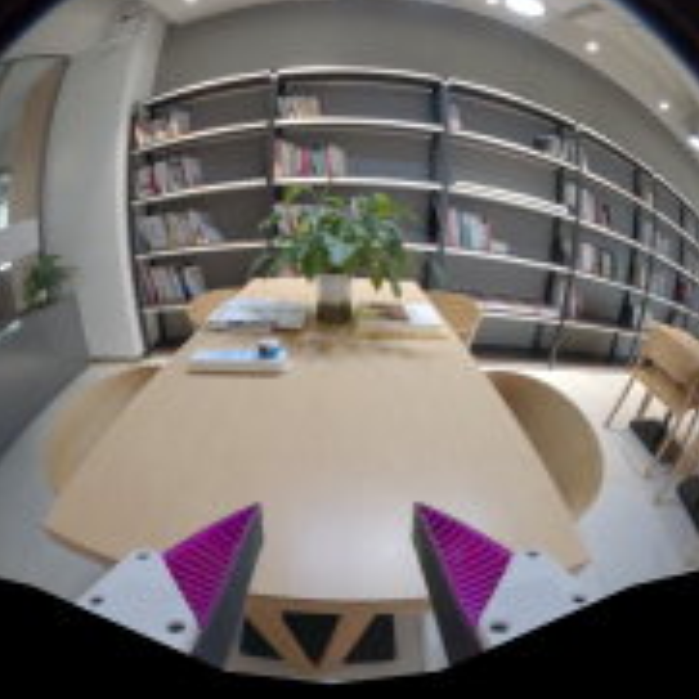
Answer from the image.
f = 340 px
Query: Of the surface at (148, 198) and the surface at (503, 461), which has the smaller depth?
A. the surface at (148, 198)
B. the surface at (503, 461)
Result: B. the surface at (503, 461)
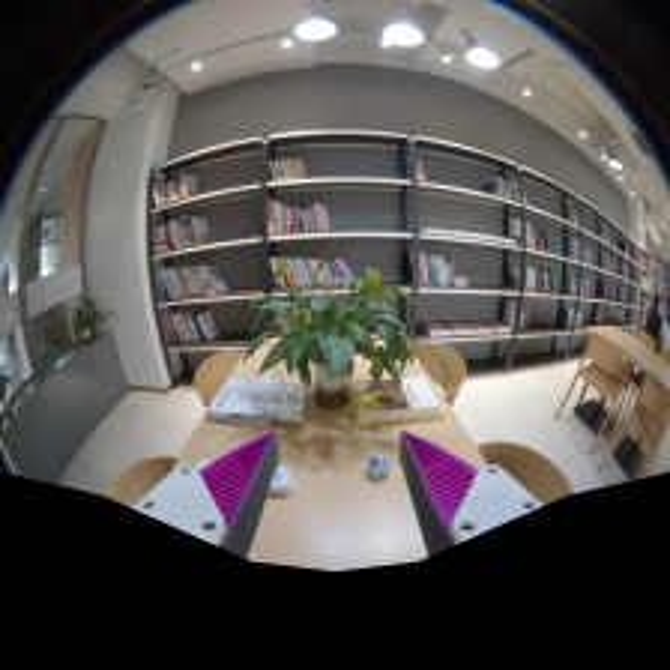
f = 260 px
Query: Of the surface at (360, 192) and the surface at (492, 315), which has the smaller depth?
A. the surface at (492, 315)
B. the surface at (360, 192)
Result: B. the surface at (360, 192)
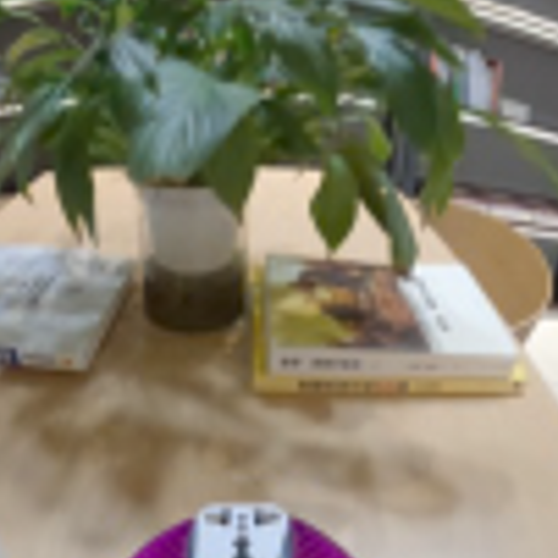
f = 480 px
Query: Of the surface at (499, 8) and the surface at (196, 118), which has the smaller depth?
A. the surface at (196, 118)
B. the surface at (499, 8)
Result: A. the surface at (196, 118)
